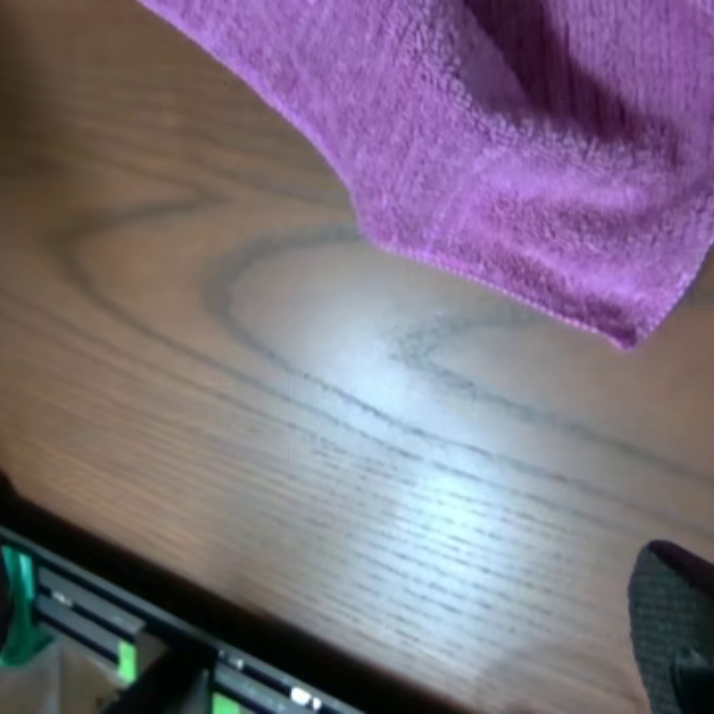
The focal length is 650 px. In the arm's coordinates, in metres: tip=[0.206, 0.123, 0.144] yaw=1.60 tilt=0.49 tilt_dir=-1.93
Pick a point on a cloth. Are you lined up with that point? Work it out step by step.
Cloth: pixel (536, 129)
Going straight down, the gripper lands at: (508, 354)
Gap right in the picture: about 0.009 m
Gap up in the picture: about 0.075 m
Picture right, in the arm's axes = (cos(yaw), sin(yaw)) = (cos(1.60), sin(1.60)) = (-0.029, 1.000)
Picture up, in the arm's axes = (-sin(yaw), cos(yaw)) = (-1.000, -0.029)
Move = gap right * picture right + gap up * picture up = 0.009 * (-0.029, 1.000) + 0.075 * (-1.000, -0.029) = (-0.075, 0.007) m
Goal = tip + move = (0.206, 0.123) + (-0.075, 0.007) = (0.131, 0.130) m
Length of the move = sqrt((-0.075)^2 + 0.007^2) = 0.075 m
Lined up (within 0.02 m)? 0.075 >= 0.02, so no
